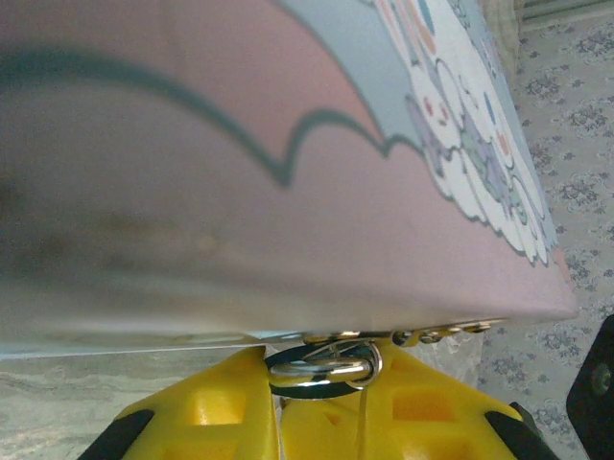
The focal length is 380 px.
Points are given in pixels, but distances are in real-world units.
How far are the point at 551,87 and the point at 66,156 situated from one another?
0.742 metres

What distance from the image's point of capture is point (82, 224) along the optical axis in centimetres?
3.4

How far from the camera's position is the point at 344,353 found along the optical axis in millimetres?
76

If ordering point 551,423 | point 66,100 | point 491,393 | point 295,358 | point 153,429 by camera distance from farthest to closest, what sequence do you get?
1. point 491,393
2. point 551,423
3. point 295,358
4. point 153,429
5. point 66,100

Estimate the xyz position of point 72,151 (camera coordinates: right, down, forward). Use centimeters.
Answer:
(-2.2, -0.7, 3.4)

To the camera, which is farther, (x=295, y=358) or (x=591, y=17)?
(x=591, y=17)

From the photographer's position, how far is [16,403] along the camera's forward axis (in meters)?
0.106

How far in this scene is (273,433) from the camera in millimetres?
57

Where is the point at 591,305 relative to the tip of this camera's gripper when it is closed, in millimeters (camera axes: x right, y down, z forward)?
(411, 75, 455)

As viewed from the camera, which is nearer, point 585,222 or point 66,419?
point 66,419

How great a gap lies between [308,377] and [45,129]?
0.060 m

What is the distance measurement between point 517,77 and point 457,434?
73.1cm

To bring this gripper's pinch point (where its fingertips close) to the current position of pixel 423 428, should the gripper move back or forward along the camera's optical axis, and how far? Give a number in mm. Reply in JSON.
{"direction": "back", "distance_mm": 35}

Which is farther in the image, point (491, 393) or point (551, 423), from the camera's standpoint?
point (491, 393)

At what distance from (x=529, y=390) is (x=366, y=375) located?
64.3 cm

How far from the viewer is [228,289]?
43 mm

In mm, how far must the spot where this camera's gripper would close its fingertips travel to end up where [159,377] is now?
79

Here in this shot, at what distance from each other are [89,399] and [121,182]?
118 mm

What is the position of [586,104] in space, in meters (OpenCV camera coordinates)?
(0.426, -0.195, 0.576)

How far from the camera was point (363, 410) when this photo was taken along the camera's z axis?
65 millimetres

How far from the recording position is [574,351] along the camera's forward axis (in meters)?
0.554

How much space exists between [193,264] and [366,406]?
1.71 inches

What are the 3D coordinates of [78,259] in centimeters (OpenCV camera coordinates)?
(-2.2, 0.3, 3.5)

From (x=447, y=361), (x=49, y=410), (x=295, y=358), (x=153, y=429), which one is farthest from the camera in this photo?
(x=447, y=361)

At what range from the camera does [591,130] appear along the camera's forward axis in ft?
1.868

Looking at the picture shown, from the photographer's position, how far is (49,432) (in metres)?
0.113

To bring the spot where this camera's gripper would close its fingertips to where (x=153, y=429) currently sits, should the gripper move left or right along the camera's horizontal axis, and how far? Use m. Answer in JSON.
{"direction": "left", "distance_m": 0.026}
